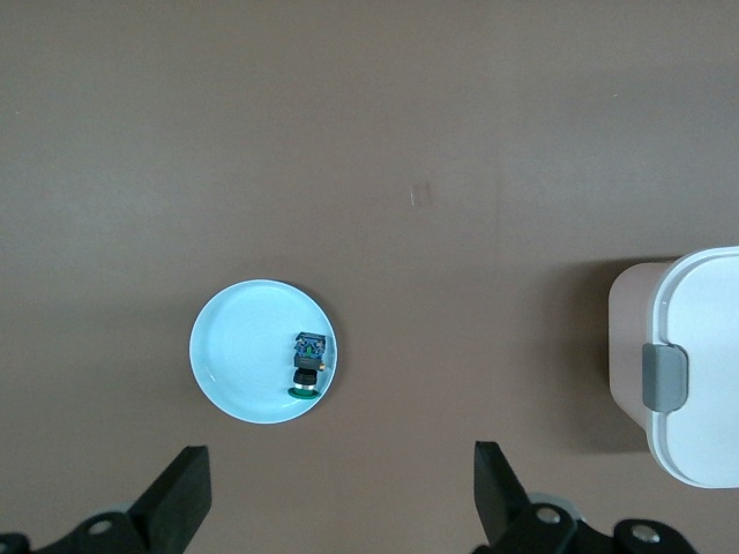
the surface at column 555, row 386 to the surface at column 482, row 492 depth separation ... 439mm
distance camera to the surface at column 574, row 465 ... 587mm
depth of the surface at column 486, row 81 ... 538mm
